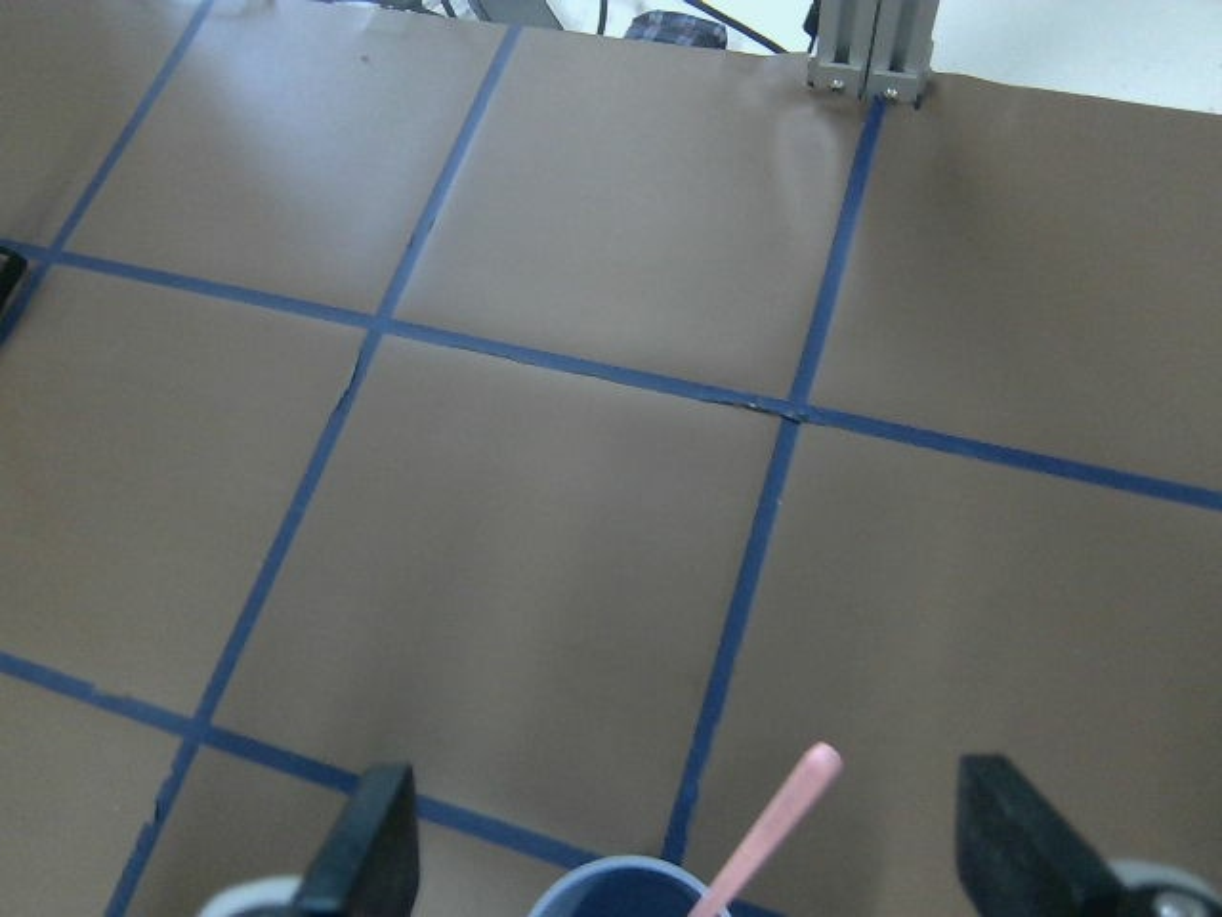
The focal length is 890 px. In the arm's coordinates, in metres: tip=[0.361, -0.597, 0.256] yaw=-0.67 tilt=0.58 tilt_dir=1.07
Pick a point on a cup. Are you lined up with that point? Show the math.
Cup: pixel (617, 887)
Where the gripper would land: (716, 846)
Gap right in the image ≈ -0.035 m
Gap up in the image ≈ -0.016 m
Image right, in the arm's axes = (cos(yaw), sin(yaw)) = (cos(-0.67), sin(-0.67)) = (0.784, -0.621)
Image up, in the arm's axes = (-sin(yaw), cos(yaw)) = (0.621, 0.784)
Move = gap right · image right + gap up · image up = -0.035 · (0.784, -0.621) + (-0.016) · (0.621, 0.784) = (-0.037, 0.009) m
New position = tip + move = (0.361, -0.597) + (-0.037, 0.009) = (0.324, -0.588) m
Distance to move = √((-0.037)² + 0.009²) = 0.038 m
Lined up (within 0.02 m)? 0.038 ≥ 0.02, so no
